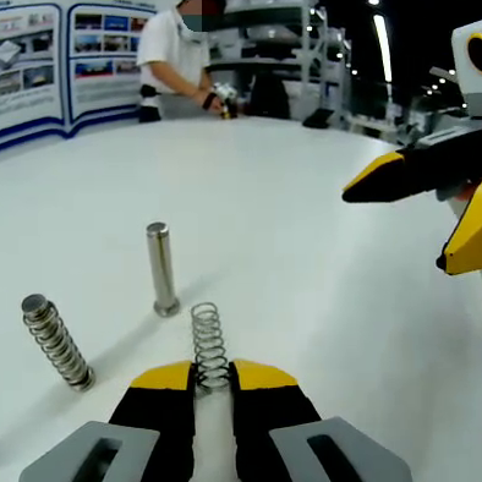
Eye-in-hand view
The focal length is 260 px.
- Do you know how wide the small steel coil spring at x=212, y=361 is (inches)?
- 0.6 inches
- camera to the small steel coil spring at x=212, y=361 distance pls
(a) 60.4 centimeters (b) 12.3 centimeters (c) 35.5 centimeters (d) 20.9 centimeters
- (b) 12.3 centimeters
